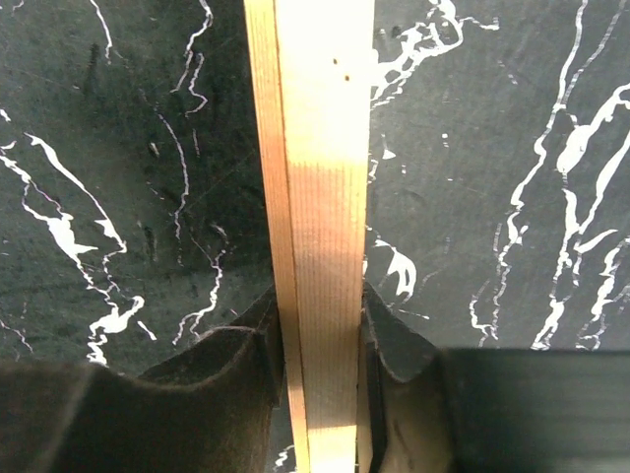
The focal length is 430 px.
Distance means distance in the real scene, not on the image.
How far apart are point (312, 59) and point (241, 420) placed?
0.071 meters

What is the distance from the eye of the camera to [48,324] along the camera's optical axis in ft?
0.509

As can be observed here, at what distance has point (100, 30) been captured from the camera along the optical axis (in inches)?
4.36

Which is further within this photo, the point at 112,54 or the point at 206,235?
the point at 206,235

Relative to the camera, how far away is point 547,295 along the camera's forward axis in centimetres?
22.5

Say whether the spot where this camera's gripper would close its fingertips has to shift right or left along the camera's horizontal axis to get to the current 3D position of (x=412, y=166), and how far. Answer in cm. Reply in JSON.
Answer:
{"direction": "right", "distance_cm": 3.5}

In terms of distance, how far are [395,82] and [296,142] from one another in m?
0.065

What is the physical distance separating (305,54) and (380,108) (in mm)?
67

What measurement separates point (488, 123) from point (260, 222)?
9.2cm

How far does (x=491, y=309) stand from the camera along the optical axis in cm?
21.9

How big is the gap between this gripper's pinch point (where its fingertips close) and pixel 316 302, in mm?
37

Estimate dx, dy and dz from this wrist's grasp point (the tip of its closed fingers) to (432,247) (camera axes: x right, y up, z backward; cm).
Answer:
(4.9, 1.4, -3.3)

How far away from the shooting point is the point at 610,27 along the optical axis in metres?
0.145

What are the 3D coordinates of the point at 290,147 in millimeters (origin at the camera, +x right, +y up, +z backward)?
(-5, 18, -89)

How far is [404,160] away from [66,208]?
0.366 feet

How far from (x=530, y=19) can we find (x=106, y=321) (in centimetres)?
18.1

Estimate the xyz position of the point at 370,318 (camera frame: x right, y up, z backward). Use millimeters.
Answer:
(14, -21, -106)

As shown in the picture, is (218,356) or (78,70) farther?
(78,70)

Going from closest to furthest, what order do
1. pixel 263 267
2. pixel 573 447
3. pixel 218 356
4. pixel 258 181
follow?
1. pixel 573 447
2. pixel 218 356
3. pixel 258 181
4. pixel 263 267

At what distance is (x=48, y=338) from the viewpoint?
0.519 ft

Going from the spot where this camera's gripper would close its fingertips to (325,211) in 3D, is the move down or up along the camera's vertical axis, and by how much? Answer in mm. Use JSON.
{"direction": "up", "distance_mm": 25}

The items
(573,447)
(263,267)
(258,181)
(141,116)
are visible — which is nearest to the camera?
(573,447)

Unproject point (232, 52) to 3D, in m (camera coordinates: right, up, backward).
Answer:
(-0.023, 0.051, -0.121)

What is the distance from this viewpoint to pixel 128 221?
14.1 cm

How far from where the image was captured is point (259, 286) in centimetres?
17.0

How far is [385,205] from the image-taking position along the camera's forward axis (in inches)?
6.44
